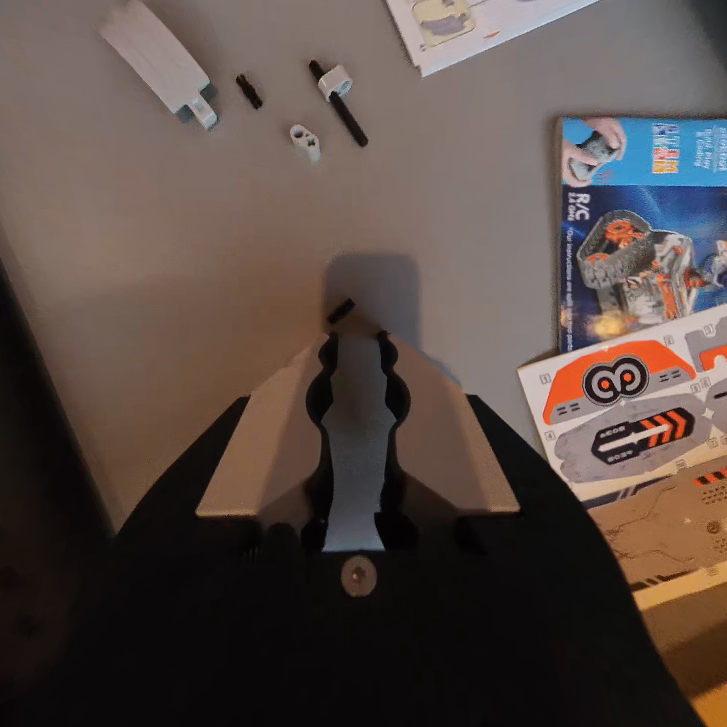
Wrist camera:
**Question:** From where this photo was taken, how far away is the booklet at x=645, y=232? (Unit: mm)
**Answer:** 155

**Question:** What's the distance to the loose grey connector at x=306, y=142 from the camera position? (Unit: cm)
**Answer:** 14.9

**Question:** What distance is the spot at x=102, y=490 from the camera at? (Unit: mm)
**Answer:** 150

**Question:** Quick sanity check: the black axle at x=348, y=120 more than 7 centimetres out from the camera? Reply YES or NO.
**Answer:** YES

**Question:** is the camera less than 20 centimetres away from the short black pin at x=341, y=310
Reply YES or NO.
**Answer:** YES

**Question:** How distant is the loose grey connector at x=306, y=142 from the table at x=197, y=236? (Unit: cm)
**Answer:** 7.2

